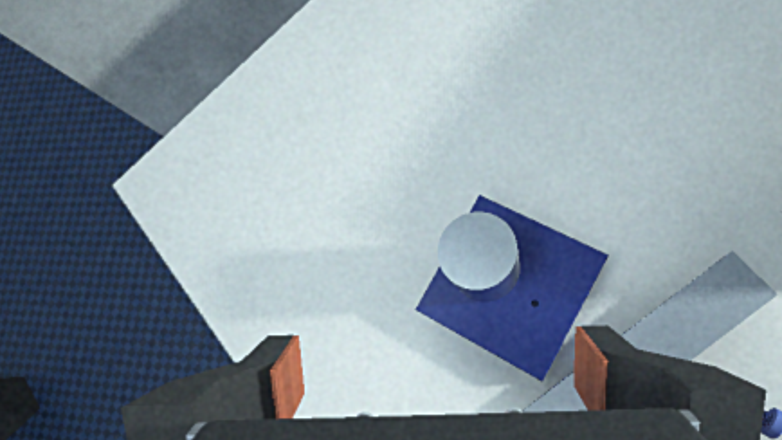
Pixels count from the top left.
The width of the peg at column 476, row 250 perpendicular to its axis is 4 cm.
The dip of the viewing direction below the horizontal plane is 67°.
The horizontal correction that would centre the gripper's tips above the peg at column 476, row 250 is 6 cm.
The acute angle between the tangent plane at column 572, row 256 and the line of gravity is 90°.
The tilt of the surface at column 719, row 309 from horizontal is 0°.
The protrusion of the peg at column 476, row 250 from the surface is 5 cm.
